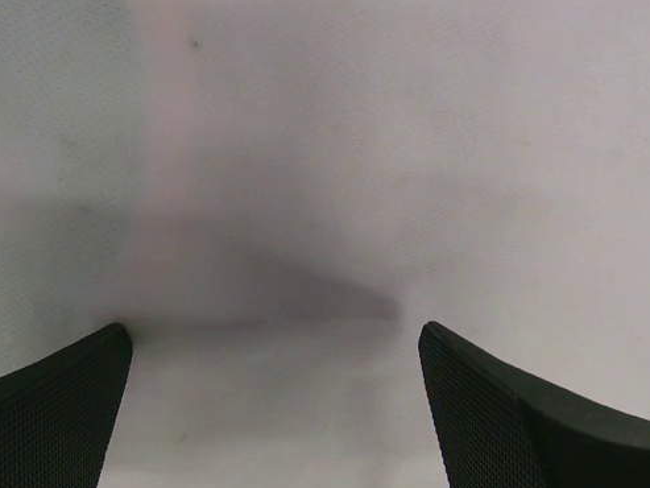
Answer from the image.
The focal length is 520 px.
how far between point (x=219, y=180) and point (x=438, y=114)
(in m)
about 0.063 metres
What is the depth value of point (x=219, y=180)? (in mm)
about 140 millimetres
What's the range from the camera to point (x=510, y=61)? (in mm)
about 147 millimetres
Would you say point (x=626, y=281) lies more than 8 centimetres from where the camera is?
yes
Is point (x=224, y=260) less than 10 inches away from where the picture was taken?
yes
